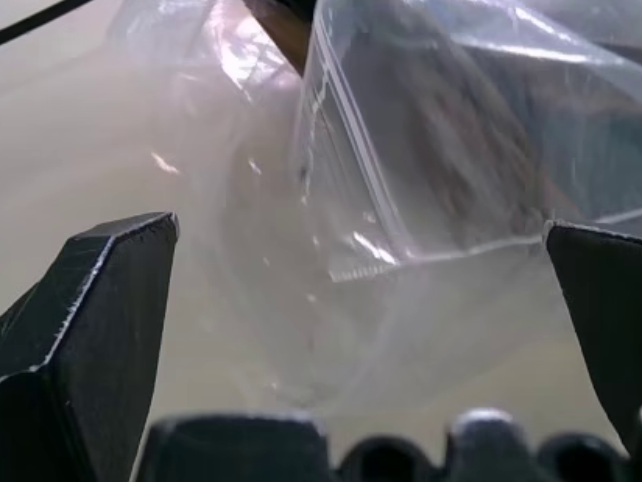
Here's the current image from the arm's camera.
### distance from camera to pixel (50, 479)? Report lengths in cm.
6.3

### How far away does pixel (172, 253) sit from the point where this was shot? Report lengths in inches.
4.0

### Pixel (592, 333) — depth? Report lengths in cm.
9.0

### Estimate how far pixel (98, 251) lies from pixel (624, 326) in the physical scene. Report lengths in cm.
6.7

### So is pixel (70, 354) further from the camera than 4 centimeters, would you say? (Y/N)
Y

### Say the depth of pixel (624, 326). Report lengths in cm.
8.1

